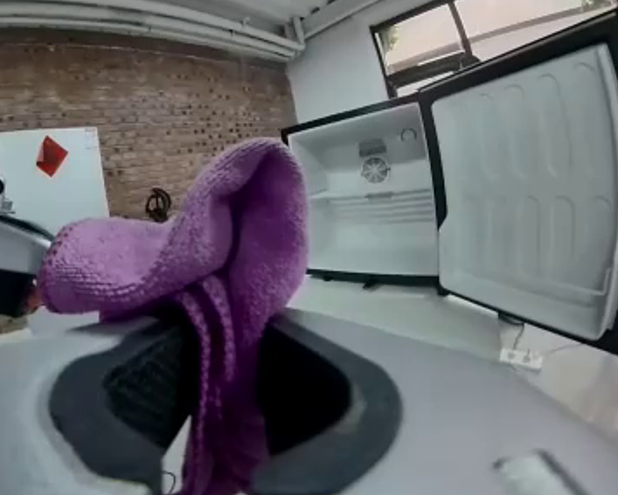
> Estimate depth: the surface at <75, 91>. (in inches) Format: JSON
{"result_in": 42.5}
> Find the depth of the surface at <247, 33>. (in inches) Format: JSON
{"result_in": 72.1}
> Which is the far one, the surface at <382, 157> or the surface at <47, 91>? Format: JSON
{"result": "surface at <47, 91>"}
> How far from the surface at <382, 157> is the surface at <247, 33>? (in inches) Format: JSON
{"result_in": 81.6}
> Does the camera see the surface at <87, 162> at a greater distance than the surface at <151, 127>? Format: JSON
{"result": false}
> Distance of the surface at <313, 176> from the lens? (in inches) Format: JSON
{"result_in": 33.0}
